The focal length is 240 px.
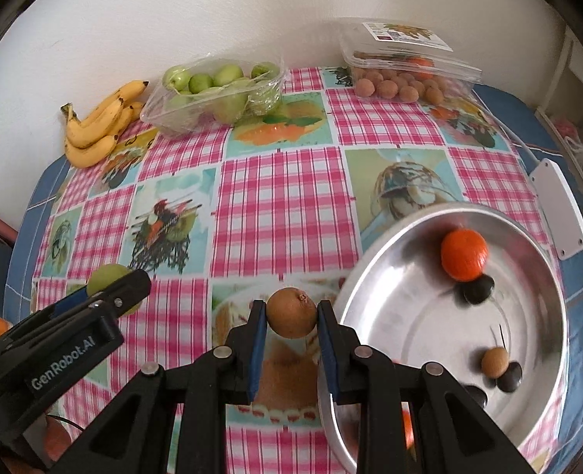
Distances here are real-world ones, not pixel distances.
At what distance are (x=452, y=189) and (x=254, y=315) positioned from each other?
0.21 meters

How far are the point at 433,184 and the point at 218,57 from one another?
33.6 centimetres

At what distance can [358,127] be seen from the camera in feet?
0.77

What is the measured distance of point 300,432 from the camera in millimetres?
133

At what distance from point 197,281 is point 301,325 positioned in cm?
12.1

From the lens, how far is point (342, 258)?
0.18m

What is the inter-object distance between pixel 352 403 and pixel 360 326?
0.09 meters

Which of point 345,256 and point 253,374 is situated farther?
point 345,256

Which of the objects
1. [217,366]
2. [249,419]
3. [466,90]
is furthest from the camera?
[466,90]

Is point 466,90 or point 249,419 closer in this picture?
point 249,419

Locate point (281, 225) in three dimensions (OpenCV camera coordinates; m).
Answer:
(-0.009, -0.010, 0.202)

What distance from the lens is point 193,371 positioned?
6.5 centimetres

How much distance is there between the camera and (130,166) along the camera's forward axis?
27.3 cm

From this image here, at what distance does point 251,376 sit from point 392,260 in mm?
127

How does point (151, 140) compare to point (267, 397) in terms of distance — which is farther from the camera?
point (151, 140)

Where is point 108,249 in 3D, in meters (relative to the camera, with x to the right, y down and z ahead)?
(-0.220, 0.012, 0.224)

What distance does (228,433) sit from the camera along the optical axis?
0.447 feet

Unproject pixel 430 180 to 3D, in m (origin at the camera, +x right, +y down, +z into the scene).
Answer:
(0.136, -0.057, 0.199)

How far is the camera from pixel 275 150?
0.24m

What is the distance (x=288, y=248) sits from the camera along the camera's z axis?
19.3cm

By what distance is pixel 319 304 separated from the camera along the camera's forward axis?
0.11 m

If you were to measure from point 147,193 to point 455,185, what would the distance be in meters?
0.34

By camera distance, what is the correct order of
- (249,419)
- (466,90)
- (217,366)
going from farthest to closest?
(466,90) → (249,419) → (217,366)
